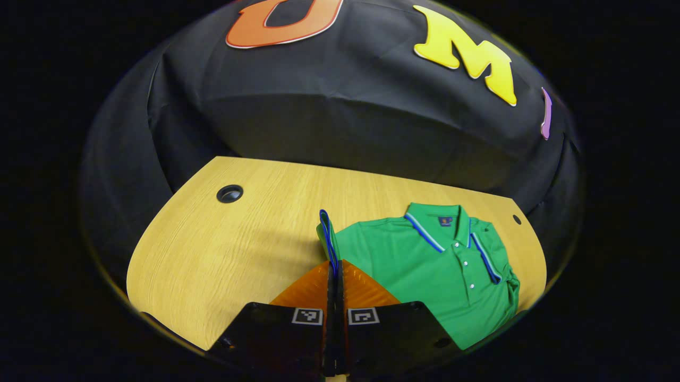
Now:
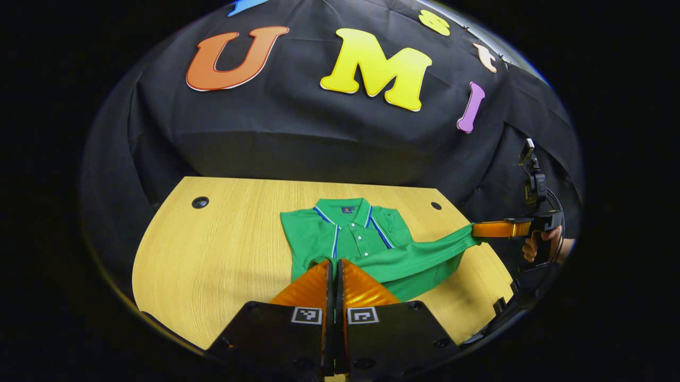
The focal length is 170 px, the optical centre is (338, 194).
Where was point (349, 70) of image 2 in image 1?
[445, 44]
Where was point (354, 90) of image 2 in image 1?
[455, 66]
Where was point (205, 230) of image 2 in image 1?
[231, 241]
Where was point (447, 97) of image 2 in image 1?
[531, 97]
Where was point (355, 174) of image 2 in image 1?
[446, 173]
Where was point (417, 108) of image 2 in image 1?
[514, 103]
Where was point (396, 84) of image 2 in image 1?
[493, 71]
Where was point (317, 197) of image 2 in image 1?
[405, 199]
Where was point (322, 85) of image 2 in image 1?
[417, 51]
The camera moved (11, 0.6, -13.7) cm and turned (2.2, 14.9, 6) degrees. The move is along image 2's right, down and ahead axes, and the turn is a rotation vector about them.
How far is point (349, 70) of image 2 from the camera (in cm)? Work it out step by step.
Match in image 1: (445, 44)
Lens distortion: too large to triangulate
Depth ≈ 34.4 cm
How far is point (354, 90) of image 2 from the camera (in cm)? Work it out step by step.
Match in image 1: (455, 66)
Lens distortion: too large to triangulate
Depth ≈ 38.8 cm
